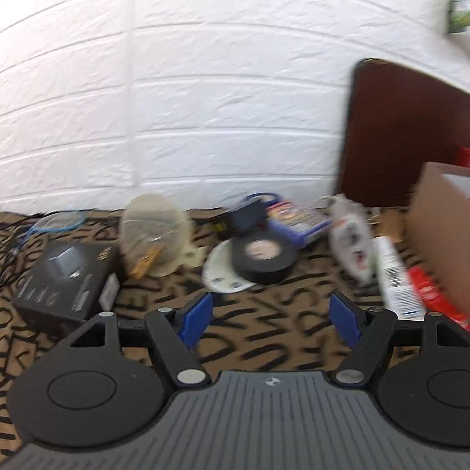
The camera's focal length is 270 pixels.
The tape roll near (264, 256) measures 6.4 cm across.
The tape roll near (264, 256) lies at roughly 26.1 cm from the camera.
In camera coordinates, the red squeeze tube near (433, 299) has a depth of 24.2 cm.
